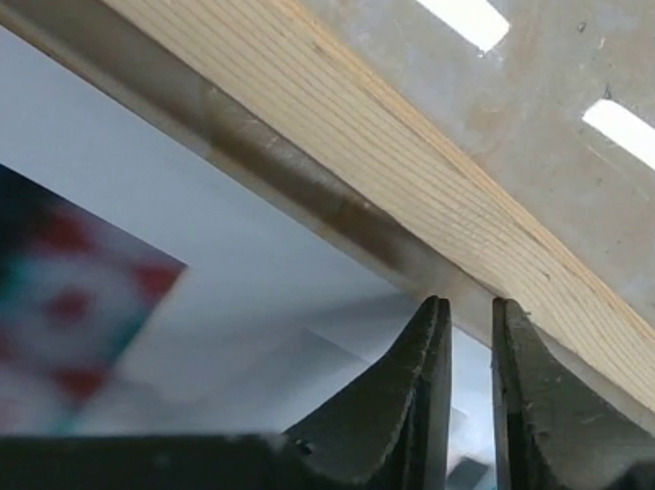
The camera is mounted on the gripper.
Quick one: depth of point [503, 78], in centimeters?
15 centimeters
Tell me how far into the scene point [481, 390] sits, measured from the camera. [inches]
7 inches
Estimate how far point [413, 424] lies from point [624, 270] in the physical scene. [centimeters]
12 centimeters
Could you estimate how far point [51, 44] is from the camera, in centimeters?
11 centimeters
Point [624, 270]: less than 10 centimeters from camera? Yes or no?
no
